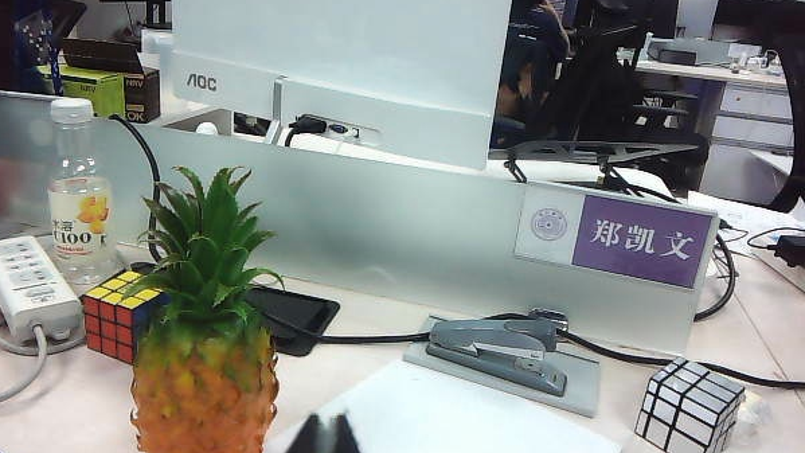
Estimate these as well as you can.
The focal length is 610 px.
Input: Test item: indicate whether the orange pineapple is located left or right of the gripper.
(1) left (2) right
Output: 1
Input: Would the orange pineapple remain out ahead of the end effector after it moves 90 mm forward?
(1) Yes (2) No
Output: 1
